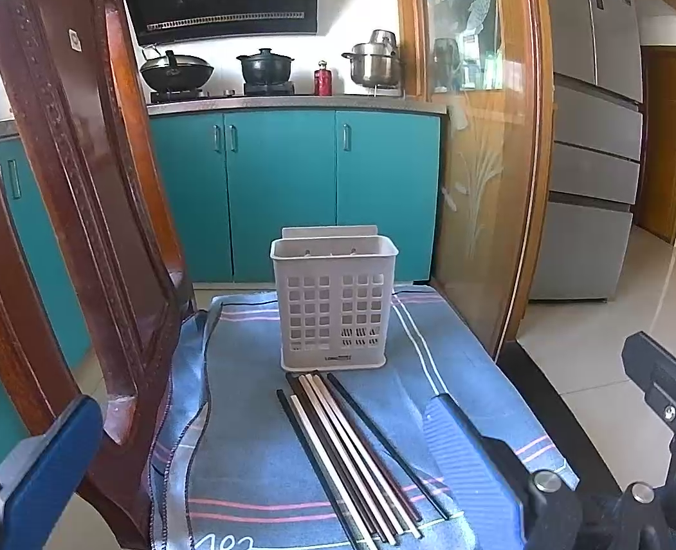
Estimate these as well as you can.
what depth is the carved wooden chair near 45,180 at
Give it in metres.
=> about 0.216 meters
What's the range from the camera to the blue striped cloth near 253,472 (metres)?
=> about 0.322 meters
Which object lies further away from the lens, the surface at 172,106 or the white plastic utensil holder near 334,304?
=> the surface at 172,106
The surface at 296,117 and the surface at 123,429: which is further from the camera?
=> the surface at 296,117
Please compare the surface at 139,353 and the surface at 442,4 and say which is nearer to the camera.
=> the surface at 139,353
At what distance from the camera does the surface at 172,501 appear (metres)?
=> about 0.271 meters
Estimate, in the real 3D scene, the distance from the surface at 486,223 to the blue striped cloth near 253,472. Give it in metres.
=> about 1.070 meters
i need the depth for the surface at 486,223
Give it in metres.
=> about 1.178 meters
